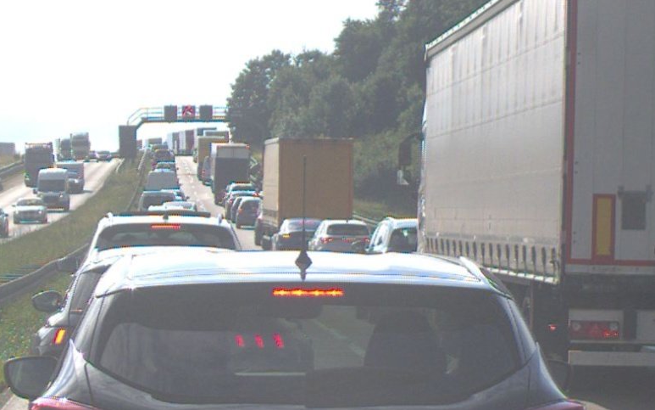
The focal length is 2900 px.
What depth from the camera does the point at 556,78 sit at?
27822 mm

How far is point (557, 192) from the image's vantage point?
2734 centimetres

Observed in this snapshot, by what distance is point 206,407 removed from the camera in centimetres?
742

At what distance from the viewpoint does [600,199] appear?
25.2m

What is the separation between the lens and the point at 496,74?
3297cm
